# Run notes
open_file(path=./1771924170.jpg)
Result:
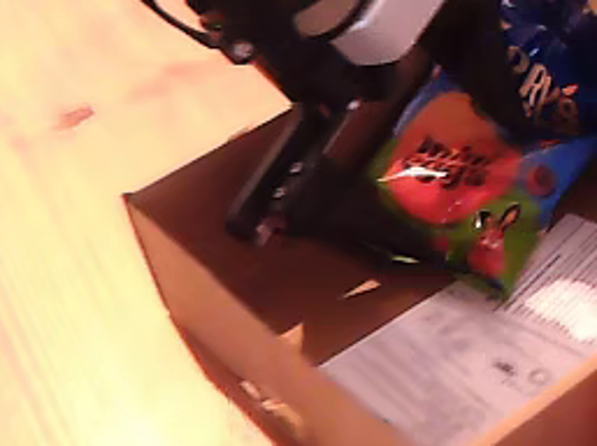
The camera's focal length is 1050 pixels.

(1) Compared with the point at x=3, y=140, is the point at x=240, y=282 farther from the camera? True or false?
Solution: False
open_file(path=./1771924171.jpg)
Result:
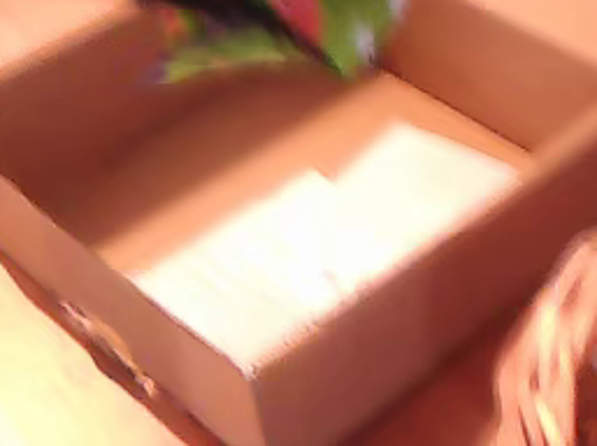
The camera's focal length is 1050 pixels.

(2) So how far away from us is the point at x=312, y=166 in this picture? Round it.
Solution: Relative to the camera, the point at x=312, y=166 sits at a depth of 49 cm.
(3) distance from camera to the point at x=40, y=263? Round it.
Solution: Looking through the camera, the point at x=40, y=263 is about 42 cm away.
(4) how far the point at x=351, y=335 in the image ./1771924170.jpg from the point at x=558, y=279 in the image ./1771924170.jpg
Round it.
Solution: Going straight from the point at x=351, y=335 in the image ./1771924170.jpg to the point at x=558, y=279 in the image ./1771924170.jpg covers 9 cm.
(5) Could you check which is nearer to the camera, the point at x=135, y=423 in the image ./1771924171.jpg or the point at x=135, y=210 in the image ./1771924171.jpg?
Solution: Of the point at x=135, y=423 in the image ./1771924171.jpg and the point at x=135, y=210 in the image ./1771924171.jpg, the camera is closer to the point at x=135, y=423 in the image ./1771924171.jpg.
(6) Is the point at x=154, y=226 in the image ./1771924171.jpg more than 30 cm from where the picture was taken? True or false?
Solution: True
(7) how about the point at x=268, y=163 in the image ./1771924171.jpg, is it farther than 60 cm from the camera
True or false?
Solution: False
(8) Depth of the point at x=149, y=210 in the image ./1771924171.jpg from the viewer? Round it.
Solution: In camera coordinates, the point at x=149, y=210 in the image ./1771924171.jpg has a depth of 47 cm.
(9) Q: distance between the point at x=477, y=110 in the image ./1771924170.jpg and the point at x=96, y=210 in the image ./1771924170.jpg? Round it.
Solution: The vector from the point at x=477, y=110 in the image ./1771924170.jpg to the point at x=96, y=210 in the image ./1771924170.jpg has a length of 22 cm.
